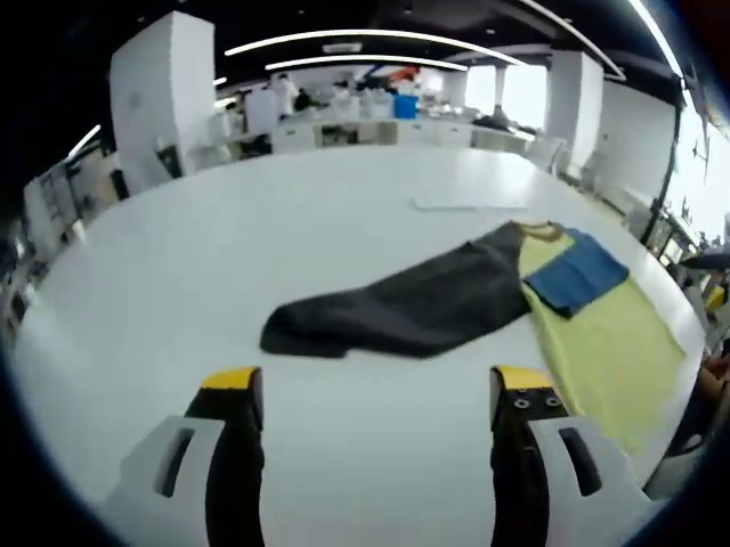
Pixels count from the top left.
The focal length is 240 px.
Depth to the point at column 337, row 324, please. Roughly is fine. 228 mm
Compared with the point at column 339, row 187, is the white table at pixel column 228, row 227 closer to the camera? yes
Find out if the dark grey sleeve at pixel column 399, row 308 is farther than 100 mm from the camera yes
Straight-line distance, the point at column 557, row 246 to the point at column 339, row 187? Roughly is fine. 468 mm
